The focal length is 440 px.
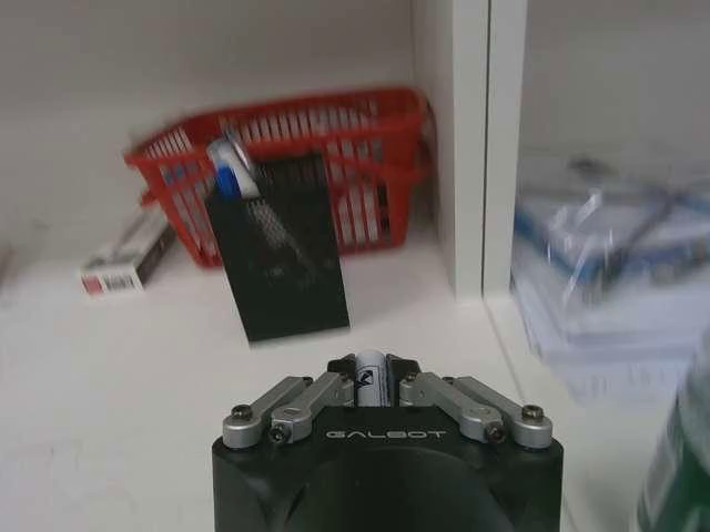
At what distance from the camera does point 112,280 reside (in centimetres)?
38.8

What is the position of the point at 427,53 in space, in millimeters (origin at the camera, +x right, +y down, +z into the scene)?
(62, -171, 341)

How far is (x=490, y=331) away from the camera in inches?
11.20

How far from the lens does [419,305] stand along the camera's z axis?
0.318 meters

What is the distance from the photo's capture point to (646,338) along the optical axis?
24.8 cm

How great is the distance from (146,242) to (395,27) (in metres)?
0.329

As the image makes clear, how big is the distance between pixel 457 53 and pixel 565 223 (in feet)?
0.455

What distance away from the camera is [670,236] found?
0.288m

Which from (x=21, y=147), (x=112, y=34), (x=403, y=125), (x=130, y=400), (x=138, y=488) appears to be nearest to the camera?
(x=138, y=488)

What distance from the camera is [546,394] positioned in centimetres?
23.6

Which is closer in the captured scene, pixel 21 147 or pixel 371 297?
pixel 371 297

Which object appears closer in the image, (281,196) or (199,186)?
(281,196)

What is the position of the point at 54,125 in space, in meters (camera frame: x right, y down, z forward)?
(-0.340, -0.167, 0.496)

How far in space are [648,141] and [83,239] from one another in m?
0.663

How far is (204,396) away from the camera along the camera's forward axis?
270 millimetres

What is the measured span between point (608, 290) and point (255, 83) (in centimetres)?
39.3

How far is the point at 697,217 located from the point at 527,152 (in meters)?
0.212

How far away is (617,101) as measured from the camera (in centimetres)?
46.8

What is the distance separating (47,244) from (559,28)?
0.618 metres

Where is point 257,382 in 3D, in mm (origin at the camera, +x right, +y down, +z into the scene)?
(-58, 71, 273)

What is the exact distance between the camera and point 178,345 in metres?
0.316

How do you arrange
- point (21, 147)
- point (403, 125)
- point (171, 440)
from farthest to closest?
point (21, 147) → point (403, 125) → point (171, 440)

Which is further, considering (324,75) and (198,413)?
(324,75)
